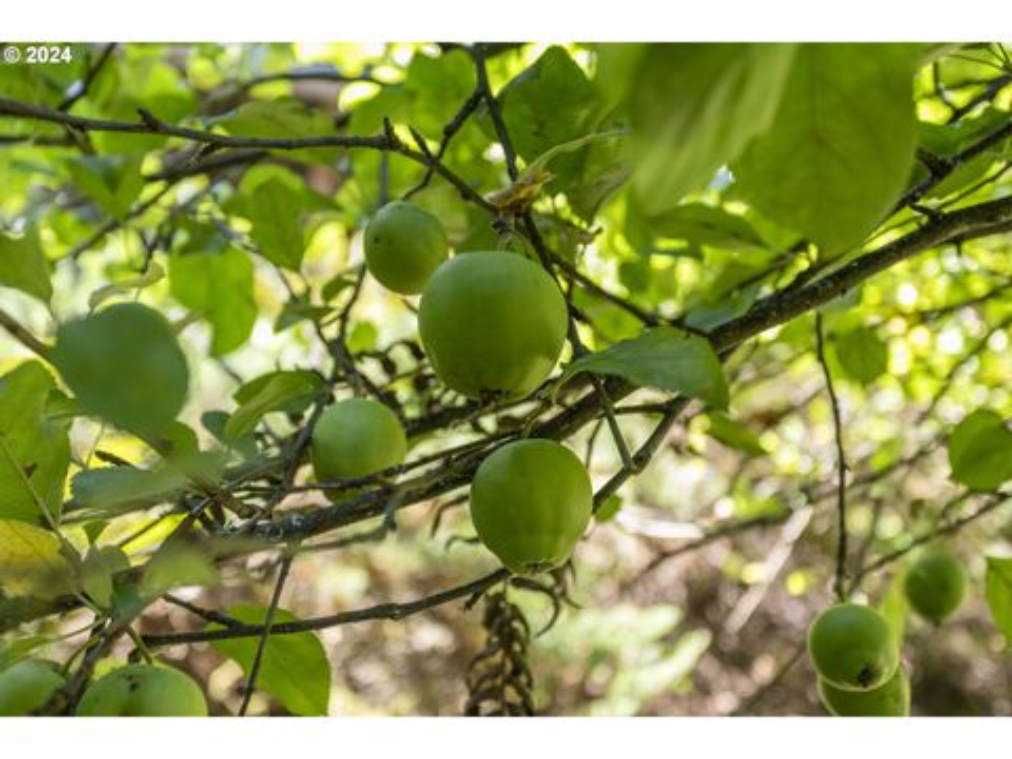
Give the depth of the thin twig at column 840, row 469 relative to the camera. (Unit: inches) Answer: That's 31.9 inches.
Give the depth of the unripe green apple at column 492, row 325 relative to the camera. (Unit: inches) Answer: That's 22.3 inches.
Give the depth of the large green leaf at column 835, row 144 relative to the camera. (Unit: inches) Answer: That's 16.9 inches.
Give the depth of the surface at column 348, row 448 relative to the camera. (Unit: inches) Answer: That's 29.0 inches.
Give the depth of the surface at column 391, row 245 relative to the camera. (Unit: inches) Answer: That's 27.8 inches.
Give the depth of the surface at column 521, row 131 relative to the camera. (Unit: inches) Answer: That's 28.1 inches.
